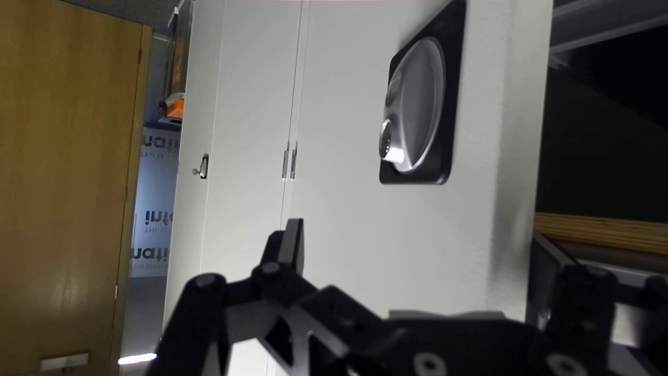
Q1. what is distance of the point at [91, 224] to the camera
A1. 7.9 feet

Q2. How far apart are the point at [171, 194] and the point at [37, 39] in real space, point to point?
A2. 4.2 feet

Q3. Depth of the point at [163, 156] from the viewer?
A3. 9.0 feet

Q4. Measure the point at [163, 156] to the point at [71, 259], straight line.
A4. 3.0 feet

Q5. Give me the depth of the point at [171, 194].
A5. 9.1 feet

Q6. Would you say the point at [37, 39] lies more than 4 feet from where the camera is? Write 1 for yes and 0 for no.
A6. 1

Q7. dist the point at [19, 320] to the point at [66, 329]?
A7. 0.8 feet

